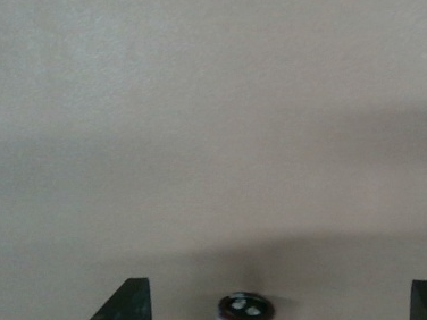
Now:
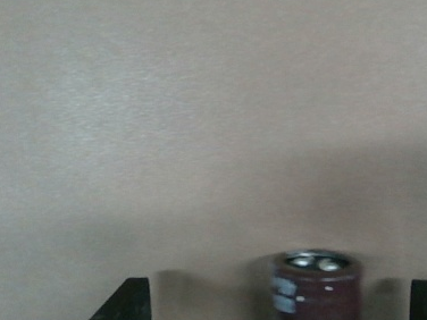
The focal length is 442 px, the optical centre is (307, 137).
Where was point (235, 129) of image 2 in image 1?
[202, 212]
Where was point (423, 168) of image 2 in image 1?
[325, 248]
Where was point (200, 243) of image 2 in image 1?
[173, 282]
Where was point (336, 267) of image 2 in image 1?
[258, 312]
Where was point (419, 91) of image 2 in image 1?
[328, 199]
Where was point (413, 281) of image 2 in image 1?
on the gripper
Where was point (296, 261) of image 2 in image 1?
[234, 304]
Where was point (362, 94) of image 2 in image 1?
[290, 197]
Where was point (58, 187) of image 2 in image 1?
[79, 238]
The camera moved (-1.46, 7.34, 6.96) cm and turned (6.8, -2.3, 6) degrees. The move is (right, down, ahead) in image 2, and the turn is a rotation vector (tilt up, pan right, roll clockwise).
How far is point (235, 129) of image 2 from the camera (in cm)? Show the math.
Same point in image 1: (202, 212)
Lens distortion: small
Without the rotation = (202, 212) rotated by (-6.8, 2.3, -6) degrees = (229, 276)
Disparity in y = 276 - 129 = 147 px
Pixels from centre = 276 - 137 = 139 px
Depth = (focal length × move down - pixels from centre × move ahead) / disparity = (442 × 7.34 - 139 × 6.96) / 147 = (3244.28 - 967.44) / 147 = 2276.84 / 147 = 15.5 cm
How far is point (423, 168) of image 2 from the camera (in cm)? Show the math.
Same point in image 1: (325, 248)
Lens distortion: small
Without the rotation = (325, 248) rotated by (-6.8, 2.3, -6) degrees = (359, 303)
Disparity in y = 303 - 168 = 135 px
Pixels from centre = 303 - 137 = 166 px
Depth = (focal length × move down - pixels from centre × move ahead) / disparity = (442 × 7.34 - 166 × 6.96) / 135 = (3244.28 - 1155.36) / 135 = 2088.92 / 135 = 15.5 cm
